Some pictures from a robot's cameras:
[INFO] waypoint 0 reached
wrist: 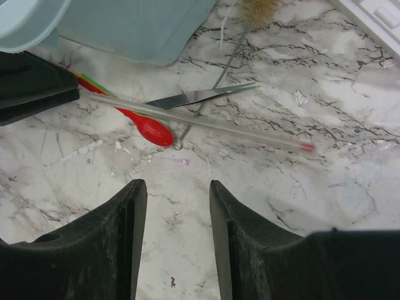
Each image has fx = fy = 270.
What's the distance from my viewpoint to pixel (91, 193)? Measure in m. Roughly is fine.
0.26m

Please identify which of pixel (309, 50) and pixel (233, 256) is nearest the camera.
pixel (233, 256)

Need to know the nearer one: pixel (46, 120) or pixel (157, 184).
pixel (157, 184)

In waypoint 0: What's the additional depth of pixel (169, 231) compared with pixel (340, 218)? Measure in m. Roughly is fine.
0.04m

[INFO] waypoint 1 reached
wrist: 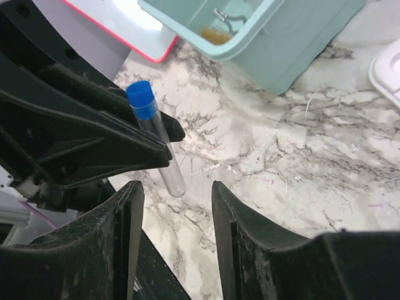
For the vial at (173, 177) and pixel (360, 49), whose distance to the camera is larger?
pixel (360, 49)

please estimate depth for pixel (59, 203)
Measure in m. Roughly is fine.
0.47m

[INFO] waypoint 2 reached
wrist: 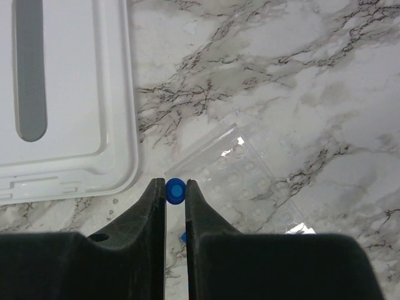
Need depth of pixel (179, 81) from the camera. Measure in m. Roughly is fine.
0.28m

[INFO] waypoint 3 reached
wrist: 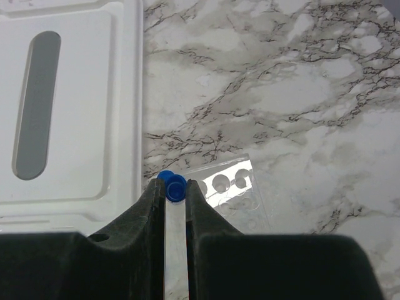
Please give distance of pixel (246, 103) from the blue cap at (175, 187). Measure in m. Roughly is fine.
0.16m

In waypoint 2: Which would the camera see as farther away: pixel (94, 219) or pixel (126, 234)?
pixel (94, 219)

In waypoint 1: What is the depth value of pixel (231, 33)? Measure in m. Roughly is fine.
0.49m

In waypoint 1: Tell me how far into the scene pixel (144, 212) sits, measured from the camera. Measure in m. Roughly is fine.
0.48m

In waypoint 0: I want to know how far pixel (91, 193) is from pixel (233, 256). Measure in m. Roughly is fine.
0.22m

